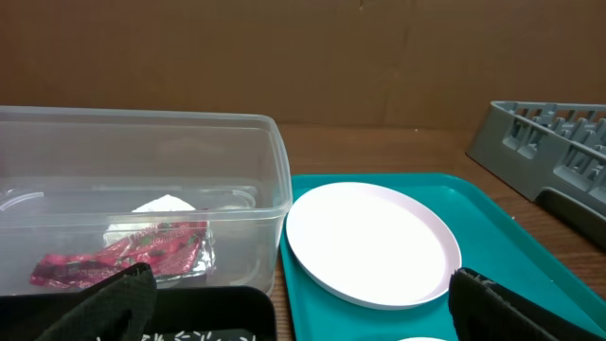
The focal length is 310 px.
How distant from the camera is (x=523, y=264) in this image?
346 millimetres

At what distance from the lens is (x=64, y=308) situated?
6.4 centimetres

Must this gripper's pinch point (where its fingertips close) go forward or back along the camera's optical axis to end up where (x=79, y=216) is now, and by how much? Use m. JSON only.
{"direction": "forward", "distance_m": 0.097}

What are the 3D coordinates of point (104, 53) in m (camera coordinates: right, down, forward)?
(-0.333, -0.197, 0.509)

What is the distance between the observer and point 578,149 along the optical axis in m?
0.410

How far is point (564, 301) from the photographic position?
1.008ft

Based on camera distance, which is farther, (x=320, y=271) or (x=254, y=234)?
(x=320, y=271)

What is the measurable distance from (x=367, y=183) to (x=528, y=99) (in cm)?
50.7

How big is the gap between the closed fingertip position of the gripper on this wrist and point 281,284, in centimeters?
20.9

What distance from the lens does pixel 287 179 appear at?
0.830 ft

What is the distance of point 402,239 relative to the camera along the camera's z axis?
0.353 m

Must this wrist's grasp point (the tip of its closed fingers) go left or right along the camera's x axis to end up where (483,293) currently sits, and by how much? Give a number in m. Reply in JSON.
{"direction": "right", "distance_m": 0.047}

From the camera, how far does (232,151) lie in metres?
0.375

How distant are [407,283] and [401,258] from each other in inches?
1.34

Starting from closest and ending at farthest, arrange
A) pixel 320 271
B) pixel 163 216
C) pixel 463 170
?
1. pixel 163 216
2. pixel 320 271
3. pixel 463 170

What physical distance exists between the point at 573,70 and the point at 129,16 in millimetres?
881

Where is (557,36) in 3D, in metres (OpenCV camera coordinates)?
(0.511, -0.273, 0.614)

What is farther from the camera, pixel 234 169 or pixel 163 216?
pixel 234 169

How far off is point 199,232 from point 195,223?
0.073ft

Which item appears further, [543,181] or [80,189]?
[543,181]

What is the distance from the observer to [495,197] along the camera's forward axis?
0.471 metres

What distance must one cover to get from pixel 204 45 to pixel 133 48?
11.6cm

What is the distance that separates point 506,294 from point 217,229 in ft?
0.598

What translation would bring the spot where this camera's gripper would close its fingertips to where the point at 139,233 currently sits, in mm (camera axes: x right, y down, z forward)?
(-115, 10, 120)

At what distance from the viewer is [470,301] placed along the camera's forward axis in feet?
0.278

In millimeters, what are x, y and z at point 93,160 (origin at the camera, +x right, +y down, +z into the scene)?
(-247, -13, 358)

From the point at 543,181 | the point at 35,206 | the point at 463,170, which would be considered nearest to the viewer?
the point at 35,206
